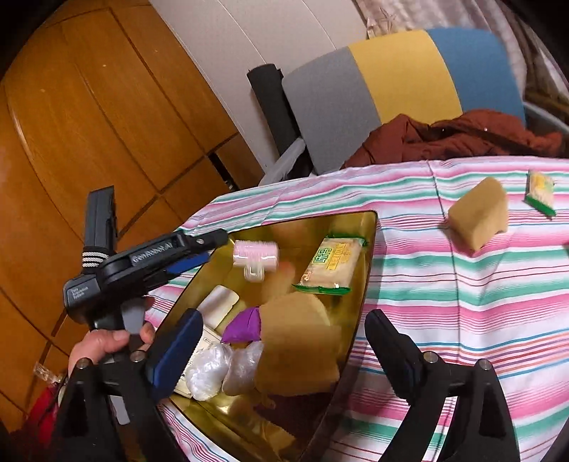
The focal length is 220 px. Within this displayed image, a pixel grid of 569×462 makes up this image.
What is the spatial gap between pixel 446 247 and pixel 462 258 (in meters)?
0.024

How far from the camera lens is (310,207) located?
0.418 metres

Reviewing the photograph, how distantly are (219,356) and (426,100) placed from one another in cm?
101.3

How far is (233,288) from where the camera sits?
0.354 m

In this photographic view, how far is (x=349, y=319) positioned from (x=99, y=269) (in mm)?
231

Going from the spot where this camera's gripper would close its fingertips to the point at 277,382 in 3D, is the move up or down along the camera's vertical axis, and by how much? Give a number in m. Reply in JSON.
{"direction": "down", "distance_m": 0.058}

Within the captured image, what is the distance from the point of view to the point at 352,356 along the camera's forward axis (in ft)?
0.476

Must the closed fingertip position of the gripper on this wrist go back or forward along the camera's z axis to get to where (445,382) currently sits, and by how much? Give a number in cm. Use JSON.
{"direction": "back", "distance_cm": 7.9}

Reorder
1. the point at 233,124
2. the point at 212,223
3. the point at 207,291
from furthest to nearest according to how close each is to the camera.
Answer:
the point at 233,124
the point at 212,223
the point at 207,291

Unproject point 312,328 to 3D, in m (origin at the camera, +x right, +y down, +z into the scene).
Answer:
(0.025, 0.069, 0.179)

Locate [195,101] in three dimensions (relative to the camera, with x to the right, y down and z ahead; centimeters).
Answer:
(-51.3, -86.6, 99.8)

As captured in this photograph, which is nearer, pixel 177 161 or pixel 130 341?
pixel 130 341

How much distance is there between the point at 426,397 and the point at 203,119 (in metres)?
1.381

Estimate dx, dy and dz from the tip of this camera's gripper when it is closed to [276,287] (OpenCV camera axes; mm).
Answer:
(-10, 17, 176)

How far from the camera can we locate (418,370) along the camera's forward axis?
6.1cm

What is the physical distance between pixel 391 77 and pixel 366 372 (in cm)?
96.8

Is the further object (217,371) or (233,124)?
(233,124)

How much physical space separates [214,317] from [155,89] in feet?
3.883

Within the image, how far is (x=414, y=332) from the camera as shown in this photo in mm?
163

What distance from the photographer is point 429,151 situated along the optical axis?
38.9 centimetres

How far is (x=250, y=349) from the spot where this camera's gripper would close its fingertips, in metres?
0.100

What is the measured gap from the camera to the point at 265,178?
75.0 centimetres

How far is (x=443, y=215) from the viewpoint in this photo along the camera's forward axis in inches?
9.21

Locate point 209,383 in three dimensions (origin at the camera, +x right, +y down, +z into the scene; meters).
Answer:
(-0.080, 0.146, 0.196)

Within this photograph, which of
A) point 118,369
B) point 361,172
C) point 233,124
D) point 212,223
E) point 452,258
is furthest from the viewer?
point 233,124

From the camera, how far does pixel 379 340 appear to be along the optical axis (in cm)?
9.0

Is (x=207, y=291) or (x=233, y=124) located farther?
(x=233, y=124)
